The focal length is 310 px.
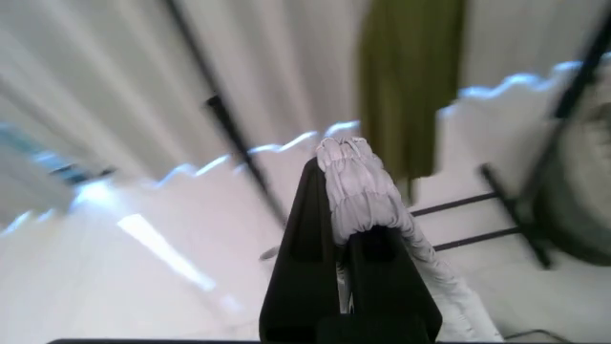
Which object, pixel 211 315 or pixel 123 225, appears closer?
pixel 211 315

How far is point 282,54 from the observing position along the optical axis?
1.136 metres

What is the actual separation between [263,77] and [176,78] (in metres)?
0.322

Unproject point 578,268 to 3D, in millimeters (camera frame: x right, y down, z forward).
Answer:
(810, 279, 905)

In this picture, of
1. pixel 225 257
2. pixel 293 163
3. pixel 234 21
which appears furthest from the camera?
pixel 293 163

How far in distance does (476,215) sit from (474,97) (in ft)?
1.961

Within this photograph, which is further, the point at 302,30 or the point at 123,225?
the point at 123,225

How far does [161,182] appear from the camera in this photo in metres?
1.510

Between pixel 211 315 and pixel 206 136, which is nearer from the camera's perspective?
pixel 211 315

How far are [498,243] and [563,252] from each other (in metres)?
0.168

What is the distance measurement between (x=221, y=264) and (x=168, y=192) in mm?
500

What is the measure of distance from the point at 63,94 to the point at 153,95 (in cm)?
29.7

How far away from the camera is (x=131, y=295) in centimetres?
119.4

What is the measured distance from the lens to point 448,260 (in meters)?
1.005

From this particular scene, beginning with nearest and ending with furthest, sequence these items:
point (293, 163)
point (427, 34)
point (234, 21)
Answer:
point (427, 34)
point (234, 21)
point (293, 163)

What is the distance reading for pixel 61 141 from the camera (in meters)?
1.345

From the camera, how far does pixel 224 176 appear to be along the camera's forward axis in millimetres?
1451

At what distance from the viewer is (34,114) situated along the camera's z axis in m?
1.210

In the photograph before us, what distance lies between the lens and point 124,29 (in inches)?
38.74

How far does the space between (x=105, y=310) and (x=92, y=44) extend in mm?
971

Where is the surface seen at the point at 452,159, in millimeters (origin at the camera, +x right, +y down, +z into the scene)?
(592, -56, 1224)

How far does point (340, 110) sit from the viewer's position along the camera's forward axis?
1.382 m

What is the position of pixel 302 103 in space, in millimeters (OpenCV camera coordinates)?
(-6, -293, 1305)
